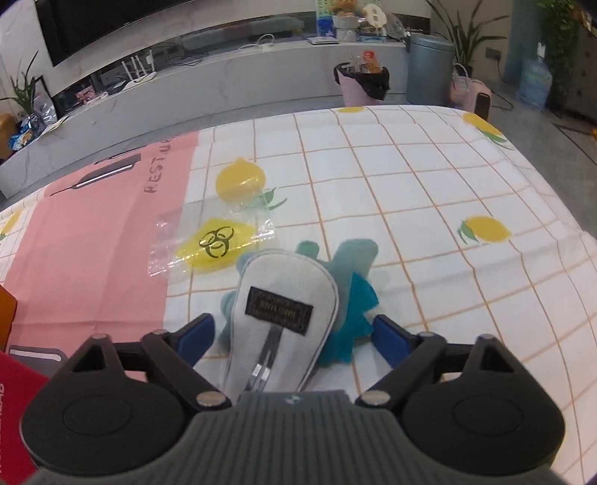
The range from the camera to the spot at pixel (139, 319) is 16.3 cm.
As the crow flies, the spot at pixel (139, 319) to the spot at pixel (380, 272) is 16.1 cm.
Between the spot at pixel (380, 272) and the spot at pixel (260, 144), the nearer to the camera turns out to be the spot at pixel (380, 272).
